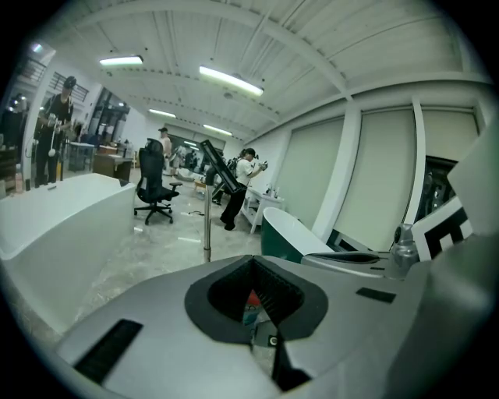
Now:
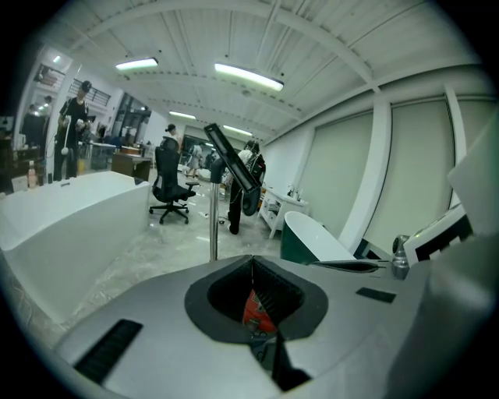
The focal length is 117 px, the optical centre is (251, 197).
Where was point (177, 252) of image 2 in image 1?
[166, 250]
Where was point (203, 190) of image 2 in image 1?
[184, 190]
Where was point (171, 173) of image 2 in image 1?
[156, 174]
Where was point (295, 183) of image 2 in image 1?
[272, 182]
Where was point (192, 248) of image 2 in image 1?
[180, 246]
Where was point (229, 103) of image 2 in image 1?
[210, 103]
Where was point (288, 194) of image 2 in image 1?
[267, 192]
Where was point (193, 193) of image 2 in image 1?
[177, 193]
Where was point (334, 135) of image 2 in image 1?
[308, 137]
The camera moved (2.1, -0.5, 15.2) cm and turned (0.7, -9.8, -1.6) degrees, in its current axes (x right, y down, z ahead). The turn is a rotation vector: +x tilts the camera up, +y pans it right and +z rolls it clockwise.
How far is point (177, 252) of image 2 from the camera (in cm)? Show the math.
In image 1: (166, 250)
Lens distortion: too large to triangulate
Estimated depth ≈ 106.7 cm
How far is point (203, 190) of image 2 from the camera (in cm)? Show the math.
In image 1: (184, 190)
Lens distortion: too large to triangulate
Estimated depth ≈ 365.6 cm
